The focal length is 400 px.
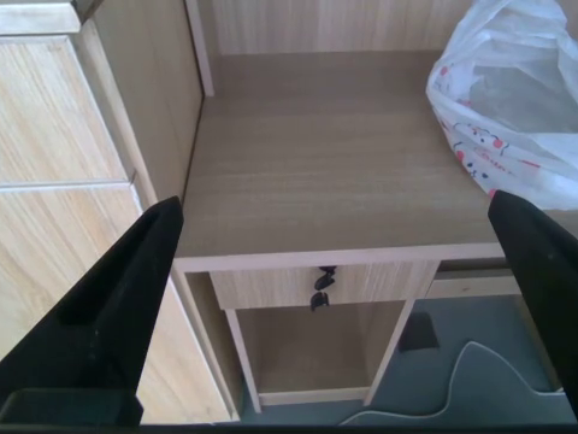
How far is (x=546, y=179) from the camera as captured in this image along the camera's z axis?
0.439 meters

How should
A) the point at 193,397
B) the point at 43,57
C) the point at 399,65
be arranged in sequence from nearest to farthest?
the point at 43,57 < the point at 399,65 < the point at 193,397

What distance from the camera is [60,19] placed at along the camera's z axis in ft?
0.882

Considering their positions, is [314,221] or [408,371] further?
[408,371]

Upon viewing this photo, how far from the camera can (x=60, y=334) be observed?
0.078 meters

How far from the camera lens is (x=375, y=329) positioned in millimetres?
820

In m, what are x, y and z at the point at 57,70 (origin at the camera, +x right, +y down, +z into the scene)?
(-0.170, -0.107, 0.296)

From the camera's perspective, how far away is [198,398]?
0.820m

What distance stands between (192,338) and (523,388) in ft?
2.958

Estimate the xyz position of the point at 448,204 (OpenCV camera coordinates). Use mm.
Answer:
(200, -15, 496)

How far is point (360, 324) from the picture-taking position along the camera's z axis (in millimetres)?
959

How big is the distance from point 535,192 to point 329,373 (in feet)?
2.055

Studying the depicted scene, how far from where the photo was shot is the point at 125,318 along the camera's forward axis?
9.0 cm

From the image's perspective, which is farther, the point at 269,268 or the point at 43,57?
the point at 269,268

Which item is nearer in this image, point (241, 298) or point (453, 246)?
point (453, 246)

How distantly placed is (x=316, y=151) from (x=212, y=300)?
0.908 feet

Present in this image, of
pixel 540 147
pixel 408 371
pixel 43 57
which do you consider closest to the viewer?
pixel 43 57

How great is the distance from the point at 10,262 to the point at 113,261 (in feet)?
1.577

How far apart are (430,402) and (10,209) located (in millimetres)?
995

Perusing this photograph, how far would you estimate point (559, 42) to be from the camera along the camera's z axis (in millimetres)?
562

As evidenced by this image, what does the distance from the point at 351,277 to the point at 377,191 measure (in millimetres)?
117

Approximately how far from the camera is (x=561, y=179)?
430 millimetres

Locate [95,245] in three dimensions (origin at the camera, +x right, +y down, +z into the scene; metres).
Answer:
(-0.217, 0.032, 0.451)
